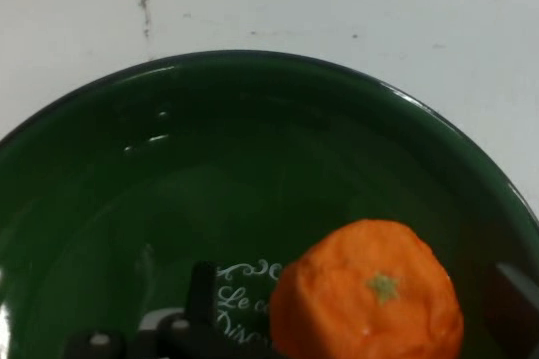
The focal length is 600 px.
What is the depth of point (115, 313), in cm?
22.7
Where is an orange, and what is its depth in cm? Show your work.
Location: (369, 311)
Edge pixels: (269, 304), (455, 292)
Span in the image = sqrt((455 - 269)^2 + (304 - 292)^2) = 186 px
Real span ≈ 6.2 cm
Distance = focal length * real span / span in the image = 600 * 6.2 / 186 = 20.0 cm
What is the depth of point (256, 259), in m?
0.237
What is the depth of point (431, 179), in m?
0.237
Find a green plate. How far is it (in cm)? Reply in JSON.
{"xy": [236, 145], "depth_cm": 25.4}
